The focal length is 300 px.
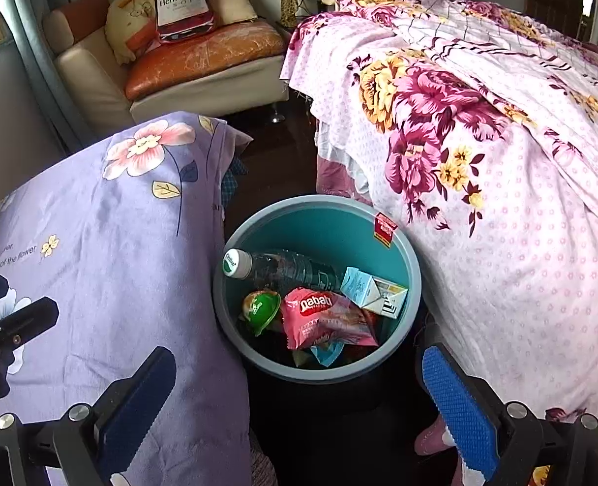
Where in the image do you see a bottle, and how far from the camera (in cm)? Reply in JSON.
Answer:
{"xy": [274, 264], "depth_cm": 36.4}

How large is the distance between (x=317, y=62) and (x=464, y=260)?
49.7cm

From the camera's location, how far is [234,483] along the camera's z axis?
0.18m

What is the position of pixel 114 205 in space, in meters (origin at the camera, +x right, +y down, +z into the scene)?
(-0.249, -0.054, 0.353)

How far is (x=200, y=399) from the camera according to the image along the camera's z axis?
0.704ft

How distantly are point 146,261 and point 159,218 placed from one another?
0.191 feet

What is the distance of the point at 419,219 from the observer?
0.36m

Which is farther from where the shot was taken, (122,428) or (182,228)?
(182,228)

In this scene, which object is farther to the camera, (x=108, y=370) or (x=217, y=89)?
(x=217, y=89)

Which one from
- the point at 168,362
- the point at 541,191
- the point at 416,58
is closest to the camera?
the point at 168,362

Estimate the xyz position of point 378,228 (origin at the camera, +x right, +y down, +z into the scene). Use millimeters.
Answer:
(101, -19, 374)

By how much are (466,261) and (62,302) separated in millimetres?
468

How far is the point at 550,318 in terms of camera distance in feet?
0.62

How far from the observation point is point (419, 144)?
33.7 cm

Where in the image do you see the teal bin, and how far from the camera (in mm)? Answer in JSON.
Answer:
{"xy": [319, 221], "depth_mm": 416}

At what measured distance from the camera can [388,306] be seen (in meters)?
0.32

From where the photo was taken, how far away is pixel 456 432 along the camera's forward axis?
0.07 m

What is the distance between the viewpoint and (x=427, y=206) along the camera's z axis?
0.34 m

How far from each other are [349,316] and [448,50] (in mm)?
426
